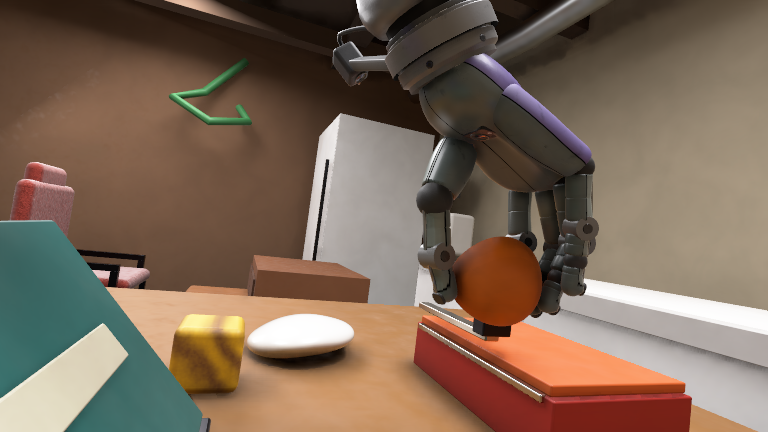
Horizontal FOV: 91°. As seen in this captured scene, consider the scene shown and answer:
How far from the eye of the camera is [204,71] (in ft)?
11.543

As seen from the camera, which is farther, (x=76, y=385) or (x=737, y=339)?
(x=737, y=339)

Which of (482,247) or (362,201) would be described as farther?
(362,201)

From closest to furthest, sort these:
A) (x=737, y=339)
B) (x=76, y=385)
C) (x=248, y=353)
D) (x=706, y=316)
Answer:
(x=76, y=385) < (x=248, y=353) < (x=737, y=339) < (x=706, y=316)

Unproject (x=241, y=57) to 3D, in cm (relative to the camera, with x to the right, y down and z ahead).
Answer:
(-135.9, -151.1, 363.0)

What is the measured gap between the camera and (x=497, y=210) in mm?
3173

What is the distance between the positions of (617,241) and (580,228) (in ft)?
7.418

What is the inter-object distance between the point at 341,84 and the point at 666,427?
4014 millimetres

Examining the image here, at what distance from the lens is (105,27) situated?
325.5 cm

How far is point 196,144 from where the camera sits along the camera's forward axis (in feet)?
11.454

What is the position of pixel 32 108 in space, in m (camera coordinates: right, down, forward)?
(-2.843, -0.869, 3.079)

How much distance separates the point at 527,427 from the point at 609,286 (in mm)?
1214

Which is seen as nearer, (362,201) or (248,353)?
(248,353)

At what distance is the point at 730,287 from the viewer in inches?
63.47

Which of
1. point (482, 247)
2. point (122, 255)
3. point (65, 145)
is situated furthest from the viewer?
point (65, 145)

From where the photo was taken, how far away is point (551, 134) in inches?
7.86

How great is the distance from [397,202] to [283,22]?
1.747m

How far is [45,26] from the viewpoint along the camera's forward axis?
10.210 feet

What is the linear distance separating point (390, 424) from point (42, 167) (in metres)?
2.824

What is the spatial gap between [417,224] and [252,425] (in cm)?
279.7

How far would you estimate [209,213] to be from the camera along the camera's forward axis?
3525 mm

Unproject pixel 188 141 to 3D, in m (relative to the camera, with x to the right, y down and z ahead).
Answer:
(-1.781, -0.679, 3.469)

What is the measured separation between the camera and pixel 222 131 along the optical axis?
356.8 cm
